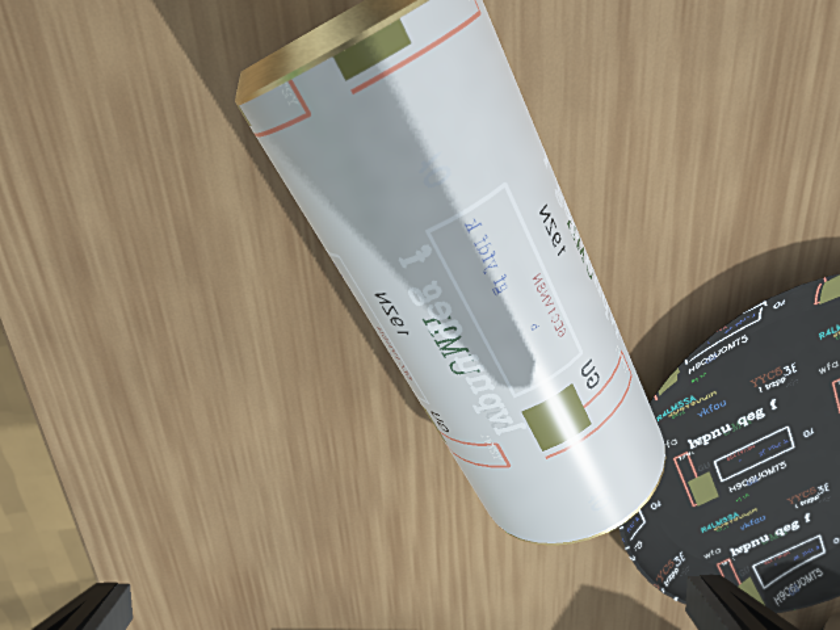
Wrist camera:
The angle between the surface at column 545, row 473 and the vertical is 76°.
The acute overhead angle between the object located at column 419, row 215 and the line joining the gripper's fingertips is 63°.
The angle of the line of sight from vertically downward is 25°.
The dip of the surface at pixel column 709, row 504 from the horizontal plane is 0°.
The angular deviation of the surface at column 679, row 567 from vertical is 65°.
